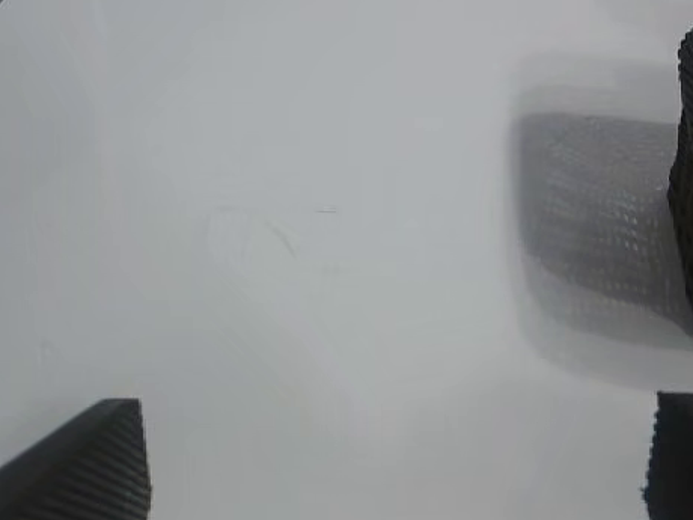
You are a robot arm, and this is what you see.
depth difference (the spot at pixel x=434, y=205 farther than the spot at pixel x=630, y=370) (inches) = 2.7
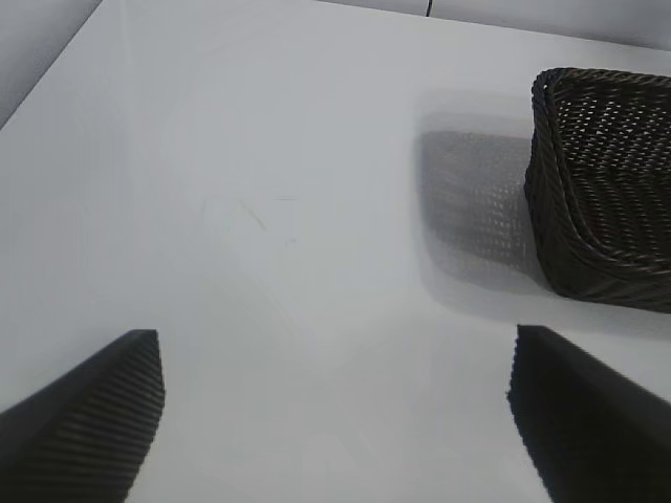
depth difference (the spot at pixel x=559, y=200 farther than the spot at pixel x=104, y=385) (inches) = 11.1
